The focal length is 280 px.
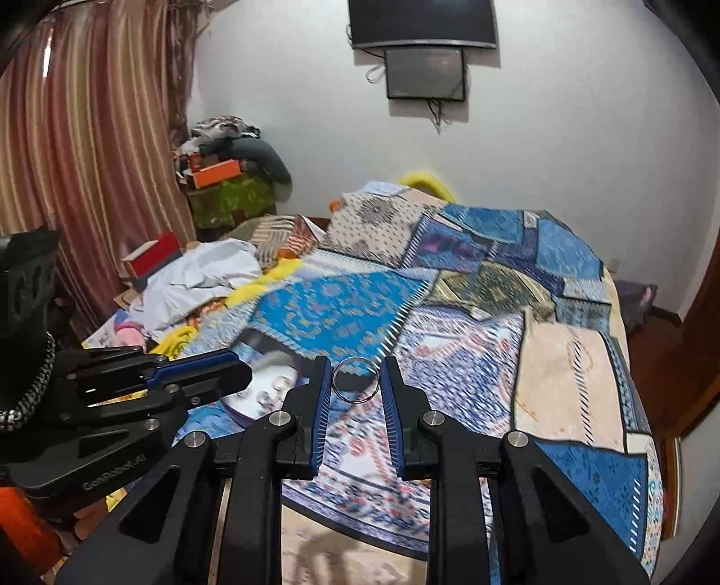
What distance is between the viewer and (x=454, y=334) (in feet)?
1.123

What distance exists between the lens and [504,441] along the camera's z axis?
0.064m

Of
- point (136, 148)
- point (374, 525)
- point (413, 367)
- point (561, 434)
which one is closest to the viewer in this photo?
point (374, 525)

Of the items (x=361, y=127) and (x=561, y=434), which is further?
(x=361, y=127)

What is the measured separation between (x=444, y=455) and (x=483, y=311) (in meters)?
0.370

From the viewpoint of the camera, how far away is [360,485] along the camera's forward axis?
0.185 metres

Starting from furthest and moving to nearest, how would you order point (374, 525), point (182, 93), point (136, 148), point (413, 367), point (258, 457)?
point (182, 93) → point (136, 148) → point (413, 367) → point (374, 525) → point (258, 457)

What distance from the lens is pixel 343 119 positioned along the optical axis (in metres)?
1.338

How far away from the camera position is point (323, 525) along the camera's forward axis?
5.82 inches

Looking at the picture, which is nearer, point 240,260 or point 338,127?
point 240,260

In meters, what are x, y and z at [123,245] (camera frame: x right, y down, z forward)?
(-1.421, -0.328, 1.292)

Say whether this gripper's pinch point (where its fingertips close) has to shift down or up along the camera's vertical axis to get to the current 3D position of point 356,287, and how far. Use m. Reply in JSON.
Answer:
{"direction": "up", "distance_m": 0.054}

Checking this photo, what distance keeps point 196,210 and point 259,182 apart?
457mm

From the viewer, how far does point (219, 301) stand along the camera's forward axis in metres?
0.730

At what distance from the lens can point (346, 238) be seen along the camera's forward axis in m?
0.686

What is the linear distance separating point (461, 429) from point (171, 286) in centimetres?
91.9

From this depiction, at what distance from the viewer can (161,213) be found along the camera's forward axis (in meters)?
1.440

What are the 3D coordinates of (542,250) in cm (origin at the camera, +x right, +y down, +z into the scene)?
(49.8, -12.4, 58.9)

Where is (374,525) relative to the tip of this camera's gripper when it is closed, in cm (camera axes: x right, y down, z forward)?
(1.6, 12.5, 1.9)

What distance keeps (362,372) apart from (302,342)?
98mm

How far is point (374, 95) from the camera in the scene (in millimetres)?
1187

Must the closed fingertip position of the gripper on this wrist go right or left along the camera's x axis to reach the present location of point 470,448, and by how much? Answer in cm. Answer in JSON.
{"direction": "right", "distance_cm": 3.1}

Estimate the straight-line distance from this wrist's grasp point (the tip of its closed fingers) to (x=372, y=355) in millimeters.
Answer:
222

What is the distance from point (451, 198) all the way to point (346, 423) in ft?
4.617

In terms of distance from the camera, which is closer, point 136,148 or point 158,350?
point 158,350

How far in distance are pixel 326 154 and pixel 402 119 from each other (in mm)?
518

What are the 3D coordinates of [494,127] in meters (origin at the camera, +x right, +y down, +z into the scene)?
(0.707, -0.838, 1.042)
